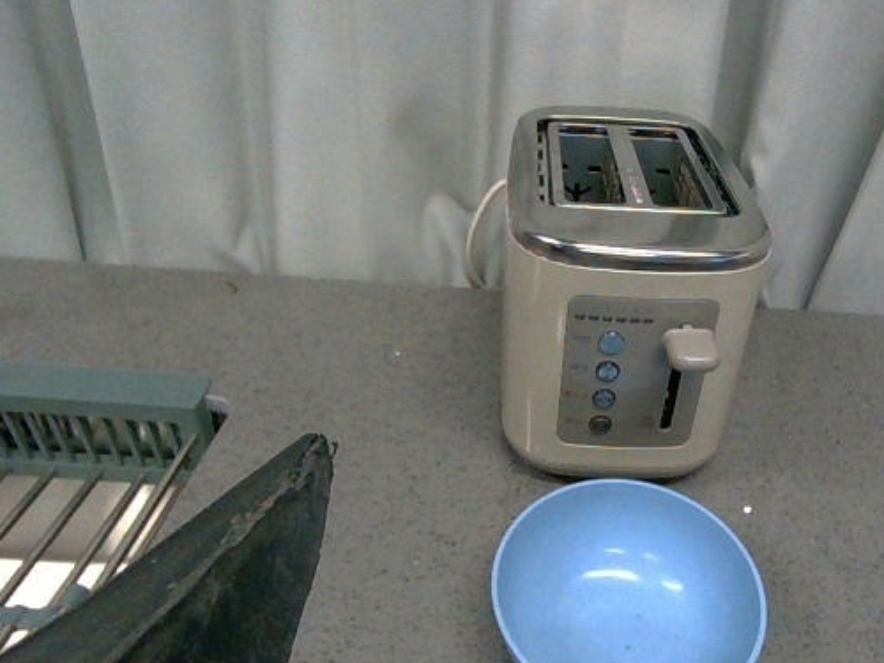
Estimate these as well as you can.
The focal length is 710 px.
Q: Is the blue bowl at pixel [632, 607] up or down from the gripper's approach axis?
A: down
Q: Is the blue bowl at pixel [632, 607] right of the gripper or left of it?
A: right
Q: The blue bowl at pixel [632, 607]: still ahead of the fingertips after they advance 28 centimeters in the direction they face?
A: nope
